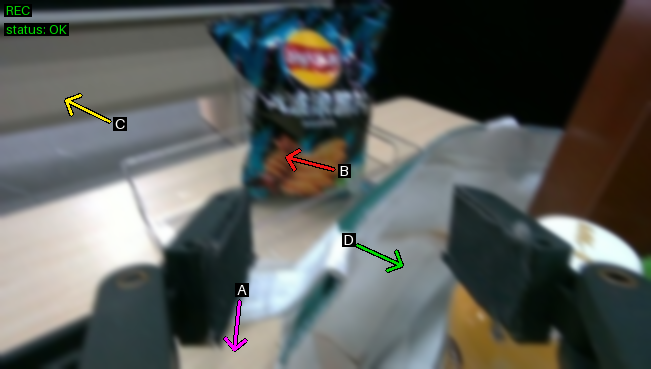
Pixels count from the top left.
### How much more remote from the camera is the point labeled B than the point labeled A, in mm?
Approximately 89 millimeters.

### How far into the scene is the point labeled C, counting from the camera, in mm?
Approximately 1231 millimeters.

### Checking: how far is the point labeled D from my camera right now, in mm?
Approximately 291 millimeters.

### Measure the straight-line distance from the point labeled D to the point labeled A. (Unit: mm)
Approximately 151 millimeters.

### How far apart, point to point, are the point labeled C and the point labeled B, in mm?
Approximately 1320 millimeters.

